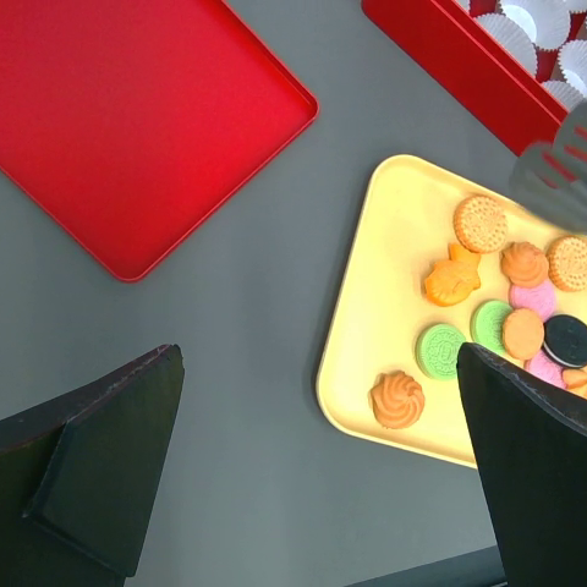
Q1. distance gripper fingertips→the red box at (x=435, y=31)? A rough figure will do.
A1. 326 millimetres

Q2. Teleop check — nudging the hand 90 millimetres forward, would it still be short of the yellow tray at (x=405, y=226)?
A2. Yes

Q3. What's the distance from the claw tips to the black cookie? A rough figure will do.
A3. 318 millimetres

